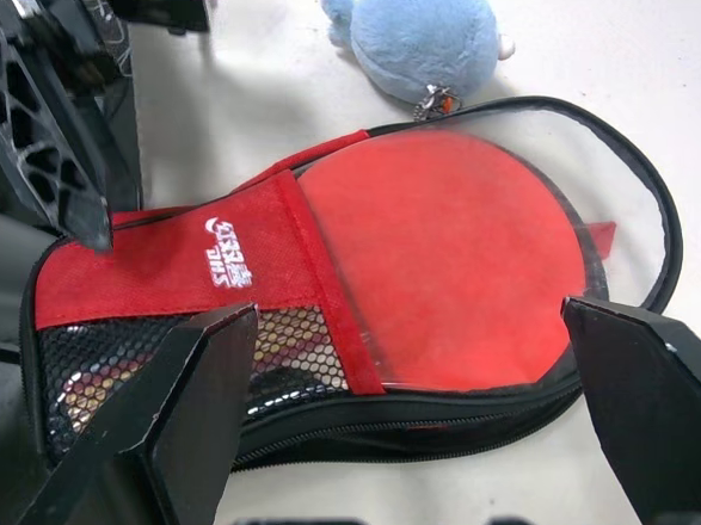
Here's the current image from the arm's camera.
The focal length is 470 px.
What's the depth of the point at <146, 150> in this frame? (Unit: metres) Tell me briefly. Answer: 0.246m, roughly.
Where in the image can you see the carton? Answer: No carton in view, so I can't say.
Where in the image can you see the table tennis paddle? Answer: <446, 257>
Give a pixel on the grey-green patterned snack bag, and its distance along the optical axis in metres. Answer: No grey-green patterned snack bag in view, so I can't say.
